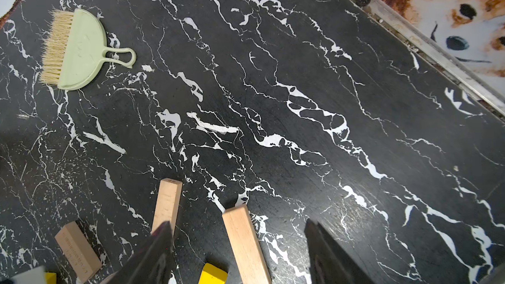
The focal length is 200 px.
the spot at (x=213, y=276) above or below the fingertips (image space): below
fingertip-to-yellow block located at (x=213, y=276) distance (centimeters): 18.2
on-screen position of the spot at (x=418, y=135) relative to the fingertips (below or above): above
